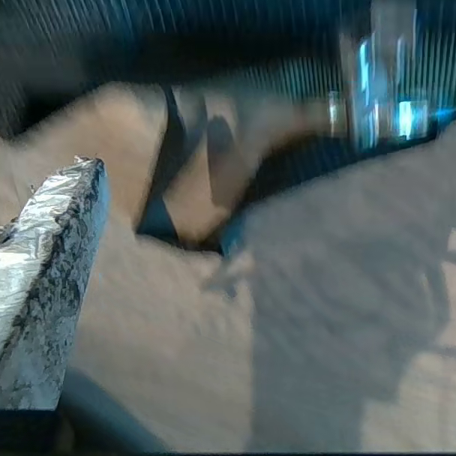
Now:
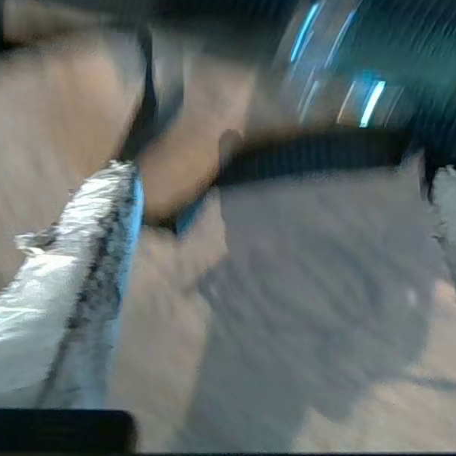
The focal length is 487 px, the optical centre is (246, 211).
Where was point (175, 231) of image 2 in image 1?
[222, 252]
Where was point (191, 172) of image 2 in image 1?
[230, 192]
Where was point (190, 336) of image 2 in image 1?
[254, 350]
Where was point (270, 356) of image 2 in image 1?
[337, 358]
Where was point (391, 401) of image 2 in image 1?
out of view
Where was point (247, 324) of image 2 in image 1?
[310, 330]
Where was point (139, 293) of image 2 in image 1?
[193, 310]
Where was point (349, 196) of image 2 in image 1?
[394, 189]
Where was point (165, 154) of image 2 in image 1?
[201, 178]
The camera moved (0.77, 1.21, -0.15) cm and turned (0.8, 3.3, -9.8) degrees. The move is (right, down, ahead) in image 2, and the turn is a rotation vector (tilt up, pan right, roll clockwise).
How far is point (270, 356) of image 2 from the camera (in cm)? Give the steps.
In image 1: (337, 358)
Lens distortion: small
Corrected for the turn = (337, 358) rotated by (-0.8, -3.3, 9.8) degrees = (282, 375)
Shift in y = 375 - 356 = 19 px
Pixels from centre = 375 - 211 = 164 px
Depth = (focal length * move down - pixels from centre * move ahead) / shift = (487 * 1.21 - 164 * (-0.15)) / 19 = (589.27 - (-24.6)) / 19 = 613.87 / 19 = 32.3 cm
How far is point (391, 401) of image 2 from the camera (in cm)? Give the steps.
In image 1: out of view, so can't triangulate
Depth ≈ 29.7 cm
